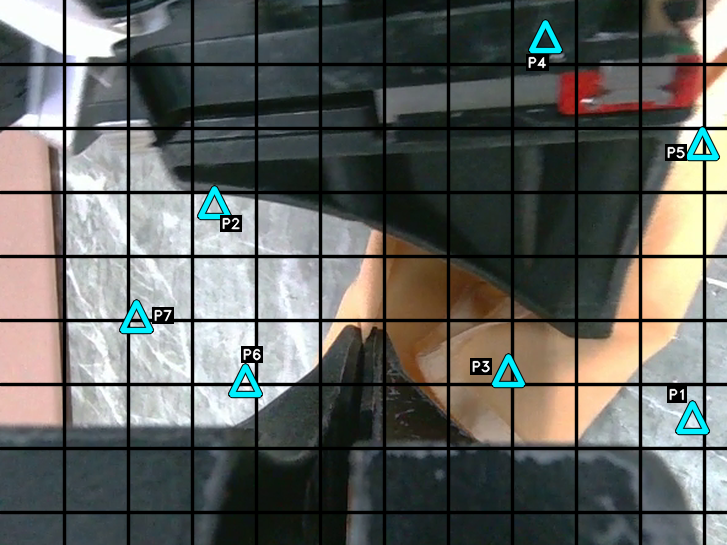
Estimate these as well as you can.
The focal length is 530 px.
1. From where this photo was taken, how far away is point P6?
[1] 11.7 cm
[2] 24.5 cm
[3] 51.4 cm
[2]
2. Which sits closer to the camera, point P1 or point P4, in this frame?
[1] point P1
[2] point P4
[2]
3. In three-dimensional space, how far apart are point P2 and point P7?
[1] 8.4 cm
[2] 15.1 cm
[1]
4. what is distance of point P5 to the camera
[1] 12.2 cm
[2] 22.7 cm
[1]
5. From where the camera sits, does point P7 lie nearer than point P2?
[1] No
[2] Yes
[1]
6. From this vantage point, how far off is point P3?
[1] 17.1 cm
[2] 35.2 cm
[1]
